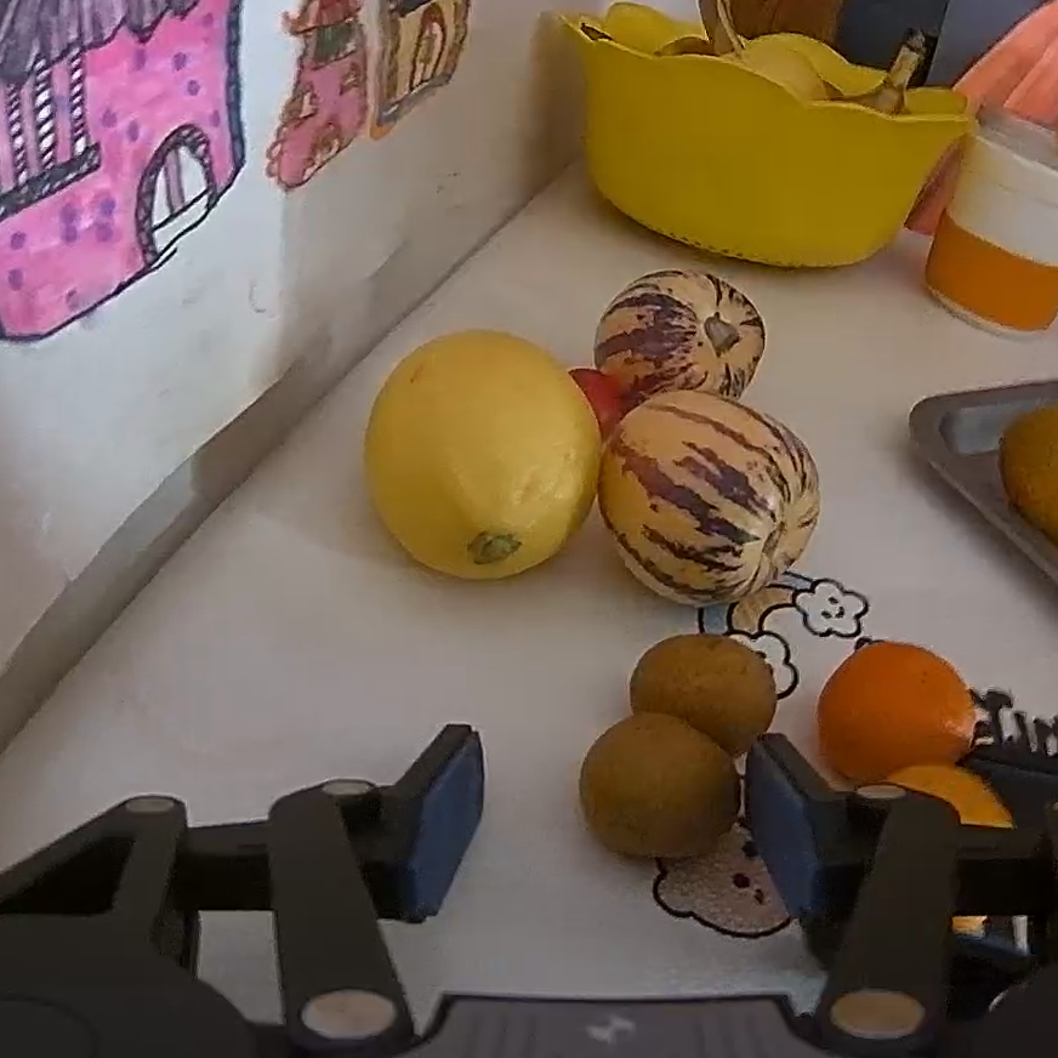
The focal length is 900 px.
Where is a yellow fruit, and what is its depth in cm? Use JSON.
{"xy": [481, 447], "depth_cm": 18.7}
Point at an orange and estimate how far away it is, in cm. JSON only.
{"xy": [892, 710], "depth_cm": 17.5}
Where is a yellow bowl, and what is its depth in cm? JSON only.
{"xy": [723, 161], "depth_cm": 35.9}
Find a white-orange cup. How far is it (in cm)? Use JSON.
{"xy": [1013, 233], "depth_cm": 39.6}
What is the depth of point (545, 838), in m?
0.160
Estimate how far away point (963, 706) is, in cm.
17.6
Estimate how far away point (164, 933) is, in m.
0.071
